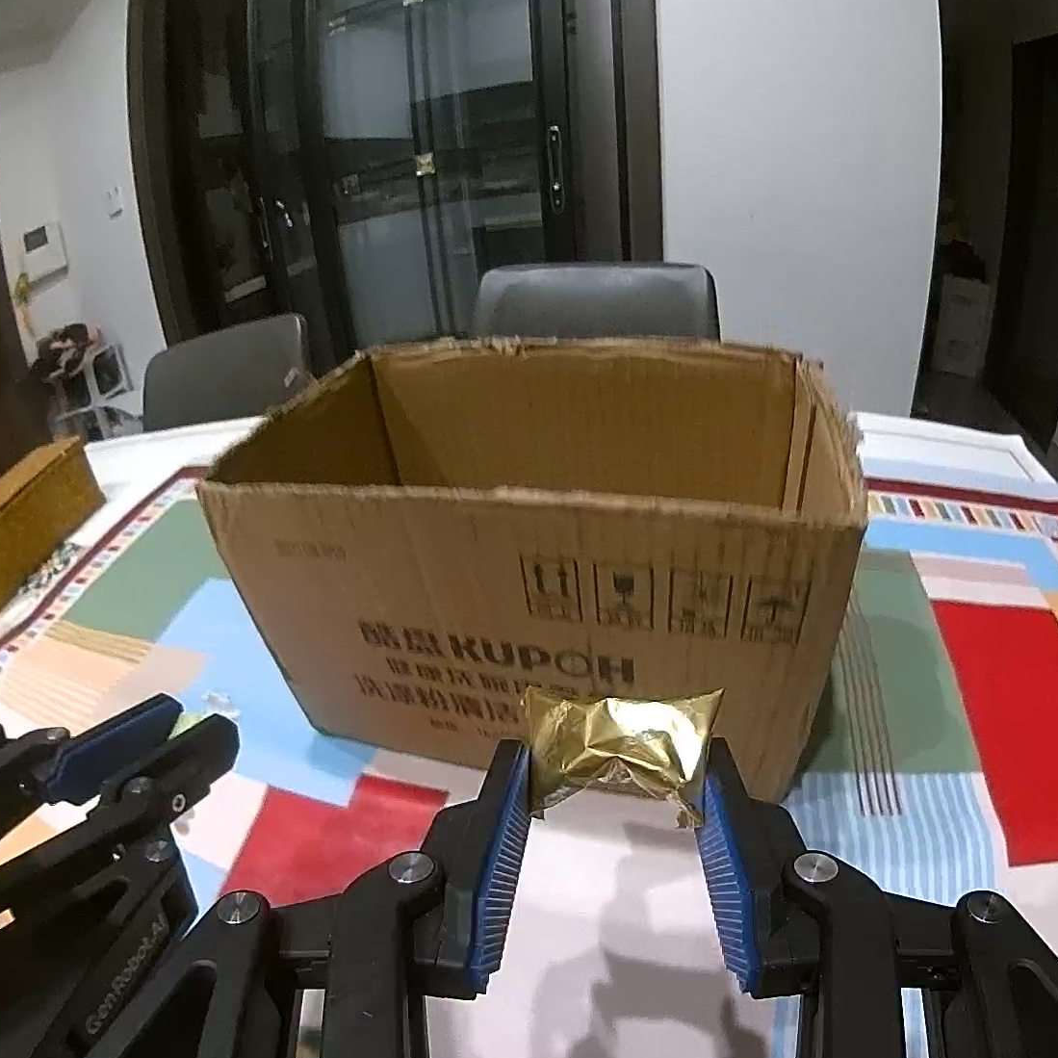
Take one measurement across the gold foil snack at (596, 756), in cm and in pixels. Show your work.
True span ≈ 3.3 cm
Opposite edges: (531, 755), (703, 759)
Span in the image = sqrt((703 - 531)^2 + (759 - 755)^2) = 172 px
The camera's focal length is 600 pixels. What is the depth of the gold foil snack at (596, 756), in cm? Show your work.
Depth = focal length * true span / span in the image = 600 * 3.3 / 172 = 11.5 cm
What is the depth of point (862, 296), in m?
1.091
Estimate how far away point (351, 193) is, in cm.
118.3
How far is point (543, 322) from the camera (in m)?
0.810
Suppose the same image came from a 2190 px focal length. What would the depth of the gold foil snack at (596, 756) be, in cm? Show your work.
Depth = focal length * true span / span in the image = 2190 * 3.3 / 172 = 42.0 cm
